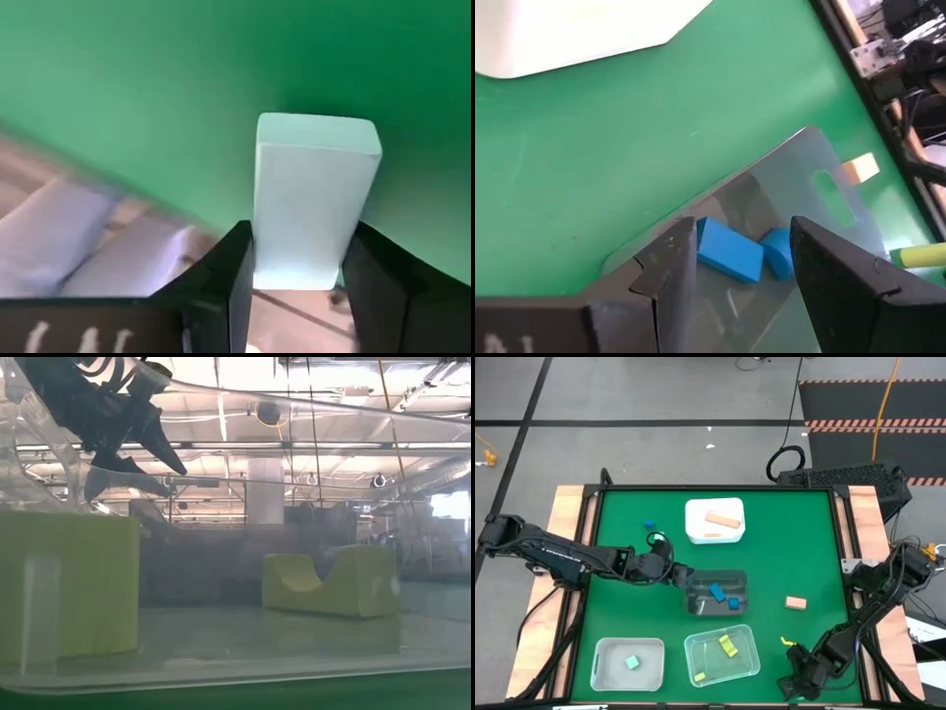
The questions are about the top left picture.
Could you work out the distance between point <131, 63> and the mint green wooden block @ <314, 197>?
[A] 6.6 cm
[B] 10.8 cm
A

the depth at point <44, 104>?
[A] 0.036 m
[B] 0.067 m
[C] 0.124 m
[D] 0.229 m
C

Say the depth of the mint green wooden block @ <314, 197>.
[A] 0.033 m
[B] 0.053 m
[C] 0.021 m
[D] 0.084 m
D

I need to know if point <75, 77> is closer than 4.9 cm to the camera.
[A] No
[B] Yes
A

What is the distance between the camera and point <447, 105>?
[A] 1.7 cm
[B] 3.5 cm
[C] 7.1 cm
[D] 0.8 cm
C

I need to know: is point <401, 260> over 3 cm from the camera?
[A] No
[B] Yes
B

